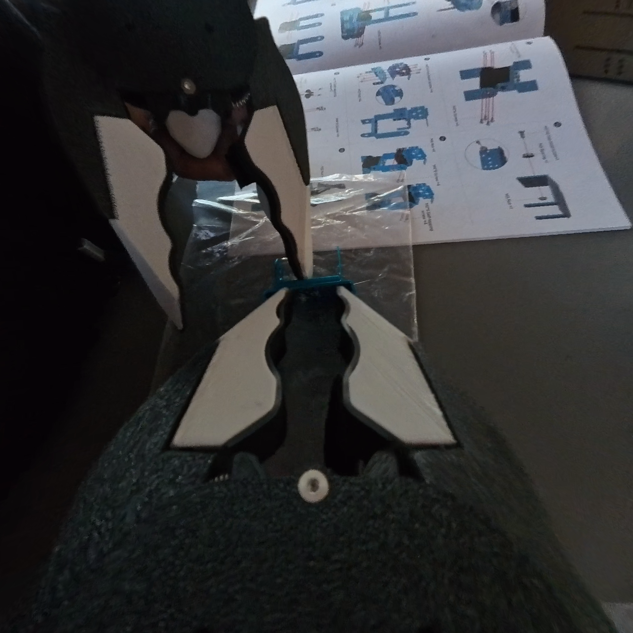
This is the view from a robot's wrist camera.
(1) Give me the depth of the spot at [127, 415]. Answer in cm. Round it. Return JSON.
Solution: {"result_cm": 17}
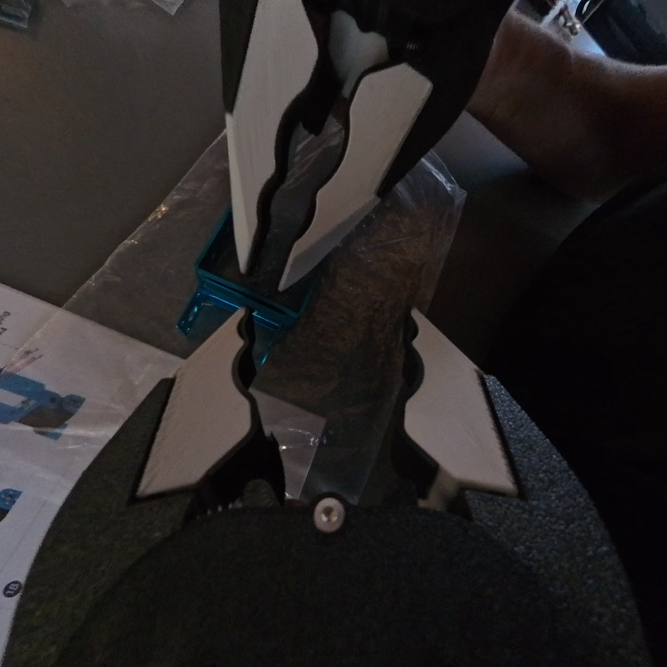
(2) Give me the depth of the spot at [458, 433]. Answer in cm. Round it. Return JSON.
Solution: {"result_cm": 7}
